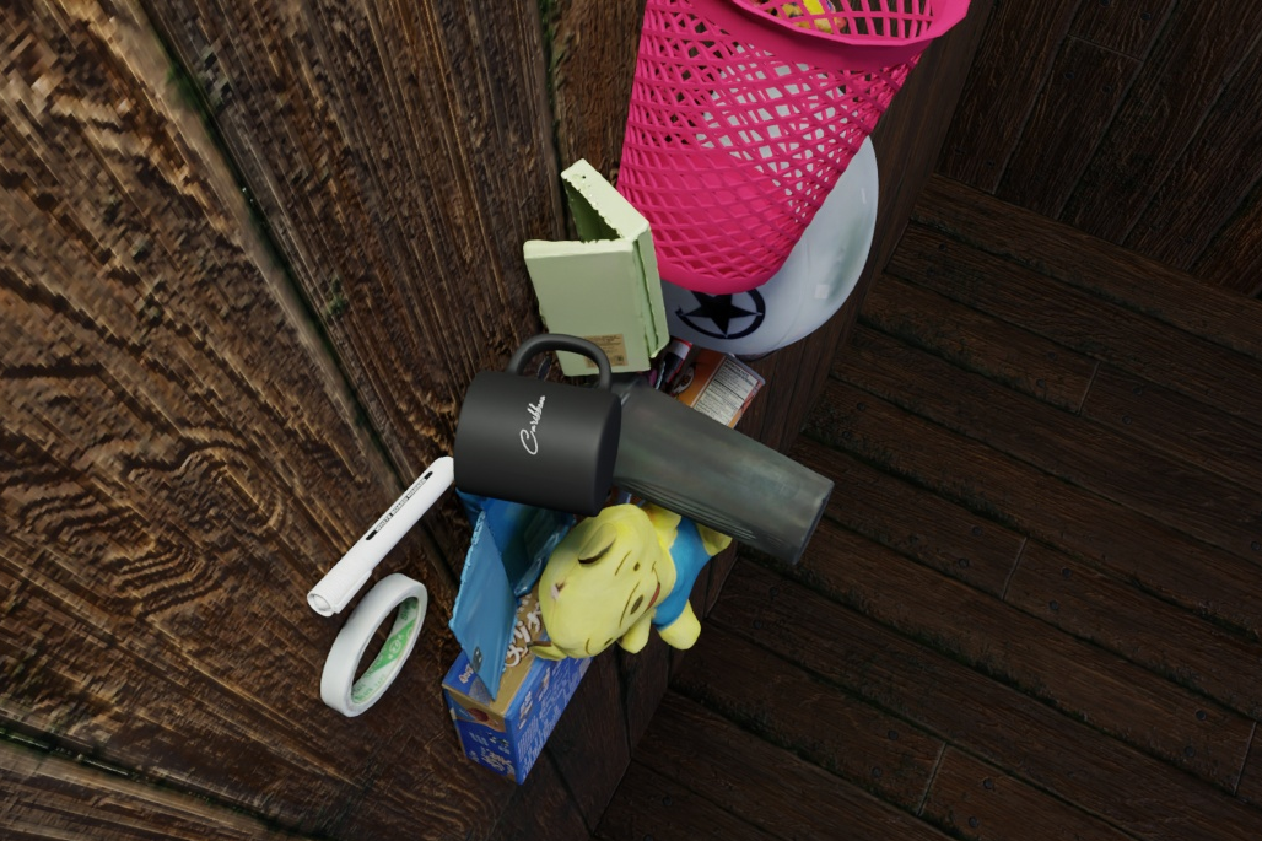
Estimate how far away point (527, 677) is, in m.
1.002
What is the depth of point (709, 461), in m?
0.830
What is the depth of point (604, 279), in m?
0.715
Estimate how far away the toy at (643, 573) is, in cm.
93.8
